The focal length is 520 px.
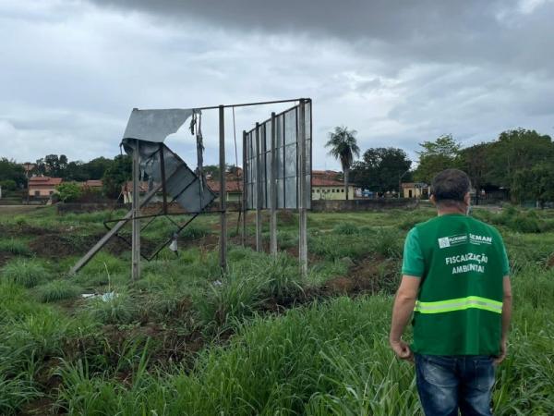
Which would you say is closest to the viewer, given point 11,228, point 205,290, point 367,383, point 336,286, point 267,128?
point 367,383

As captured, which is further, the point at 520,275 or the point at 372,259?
the point at 372,259

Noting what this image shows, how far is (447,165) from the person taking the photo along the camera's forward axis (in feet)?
212

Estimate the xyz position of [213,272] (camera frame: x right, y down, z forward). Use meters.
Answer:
(-1.12, 1.13, 9.18)

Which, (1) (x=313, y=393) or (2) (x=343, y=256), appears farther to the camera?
(2) (x=343, y=256)

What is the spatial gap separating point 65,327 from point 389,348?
9.94 ft

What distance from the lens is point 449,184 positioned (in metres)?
2.76

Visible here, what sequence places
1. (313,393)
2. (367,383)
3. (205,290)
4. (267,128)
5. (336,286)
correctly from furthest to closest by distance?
(267,128) → (336,286) → (205,290) → (313,393) → (367,383)

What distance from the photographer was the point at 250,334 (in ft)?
14.2

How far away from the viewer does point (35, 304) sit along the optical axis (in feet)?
21.9

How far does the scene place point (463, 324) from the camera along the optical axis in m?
2.64

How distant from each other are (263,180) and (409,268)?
7.85m

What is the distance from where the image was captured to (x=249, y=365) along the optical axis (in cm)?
379

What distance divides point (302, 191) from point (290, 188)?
0.62 meters

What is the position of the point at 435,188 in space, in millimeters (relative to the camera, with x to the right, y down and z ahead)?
(854, -107, 2807)

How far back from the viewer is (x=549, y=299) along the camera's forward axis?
242 inches

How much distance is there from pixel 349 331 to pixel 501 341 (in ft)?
6.48

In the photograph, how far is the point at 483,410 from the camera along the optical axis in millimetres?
2709

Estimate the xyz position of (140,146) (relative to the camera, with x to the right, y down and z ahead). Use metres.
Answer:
(-2.47, -1.11, 9.45)

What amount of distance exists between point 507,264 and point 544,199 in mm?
52171

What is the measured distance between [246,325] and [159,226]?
16.1 m

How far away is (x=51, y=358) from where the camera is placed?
454cm
